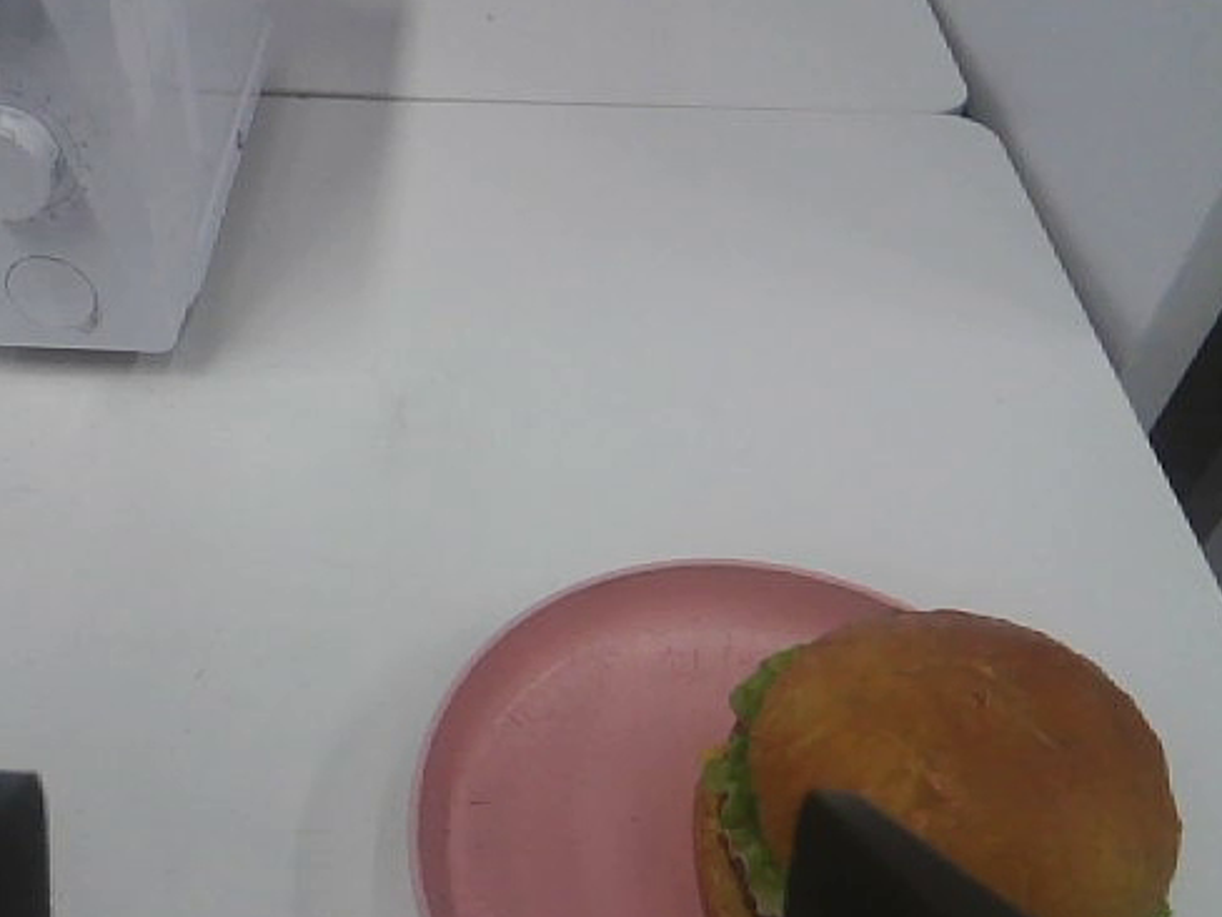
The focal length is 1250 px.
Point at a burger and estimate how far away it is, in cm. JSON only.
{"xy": [957, 767], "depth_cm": 29.2}
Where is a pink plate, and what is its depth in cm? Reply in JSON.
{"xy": [569, 843], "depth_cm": 37.9}
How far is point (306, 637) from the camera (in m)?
0.442
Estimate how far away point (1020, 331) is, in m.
0.555
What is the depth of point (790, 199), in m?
0.627
